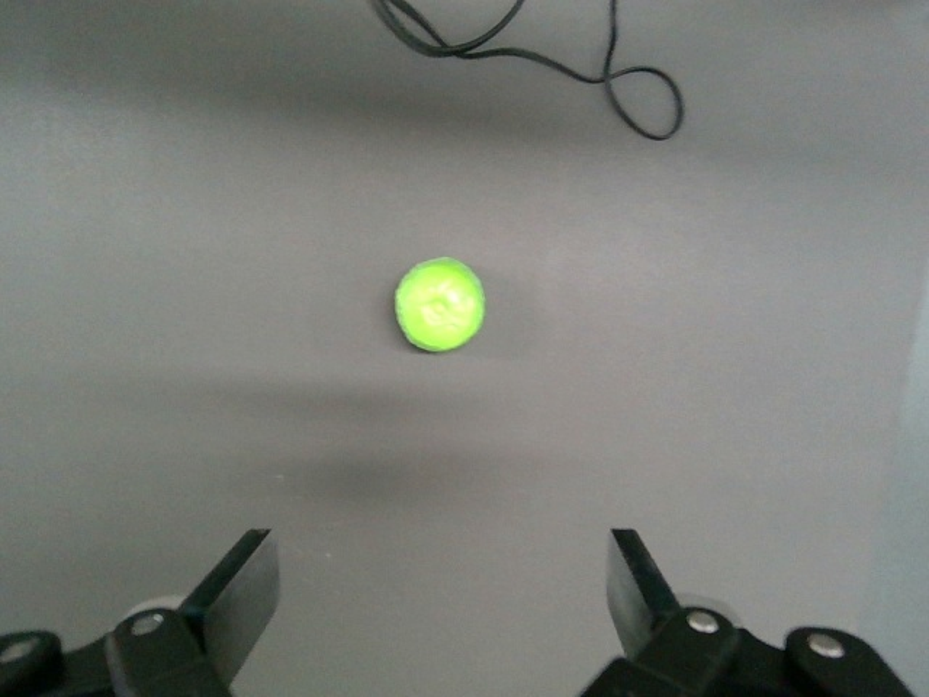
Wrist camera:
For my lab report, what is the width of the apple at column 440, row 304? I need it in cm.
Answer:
7.0 cm
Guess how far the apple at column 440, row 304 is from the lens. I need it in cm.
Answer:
41.6 cm
